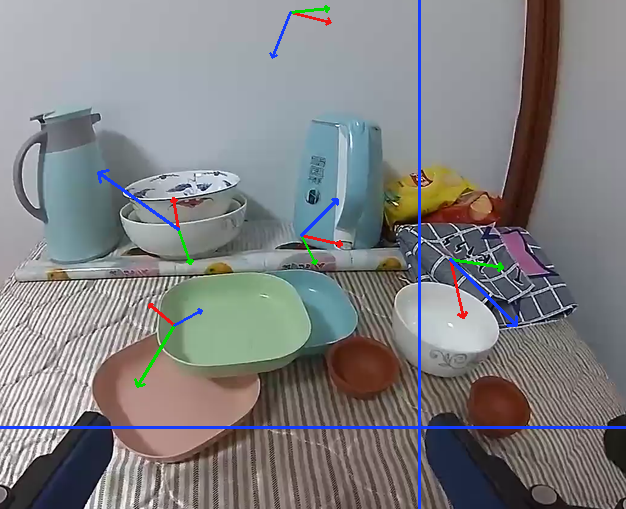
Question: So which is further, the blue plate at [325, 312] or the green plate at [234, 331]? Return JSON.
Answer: {"answer": "blue plate"}

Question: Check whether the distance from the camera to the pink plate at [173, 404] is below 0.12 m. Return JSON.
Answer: {"answer": false}

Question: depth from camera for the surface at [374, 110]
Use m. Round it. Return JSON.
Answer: {"answer_m": 0.65}

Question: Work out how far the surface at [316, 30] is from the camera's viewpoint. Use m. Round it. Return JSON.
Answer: {"answer_m": 0.57}

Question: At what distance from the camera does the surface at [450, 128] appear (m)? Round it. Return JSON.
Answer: {"answer_m": 0.70}

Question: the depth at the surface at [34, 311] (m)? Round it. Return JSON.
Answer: {"answer_m": 0.40}

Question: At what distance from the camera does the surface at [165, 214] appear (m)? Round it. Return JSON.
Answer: {"answer_m": 0.48}

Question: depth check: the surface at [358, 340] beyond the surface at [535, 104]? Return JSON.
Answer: {"answer": false}

